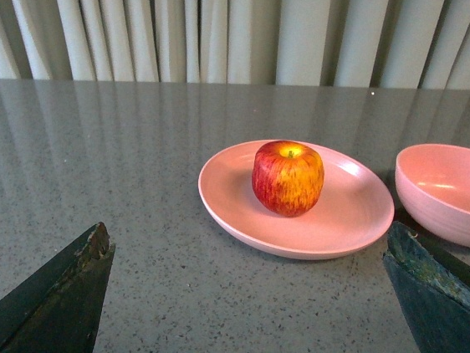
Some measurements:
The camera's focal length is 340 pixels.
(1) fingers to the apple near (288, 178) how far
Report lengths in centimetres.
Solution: 20.2cm
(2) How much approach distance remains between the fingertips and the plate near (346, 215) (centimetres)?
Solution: 18.2cm
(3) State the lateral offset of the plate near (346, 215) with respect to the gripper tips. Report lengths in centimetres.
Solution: right by 12.6cm
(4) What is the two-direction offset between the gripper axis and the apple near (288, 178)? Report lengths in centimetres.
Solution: right by 5.9cm, down by 9.5cm
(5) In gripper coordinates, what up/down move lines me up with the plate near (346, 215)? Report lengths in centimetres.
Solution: down by 14.8cm
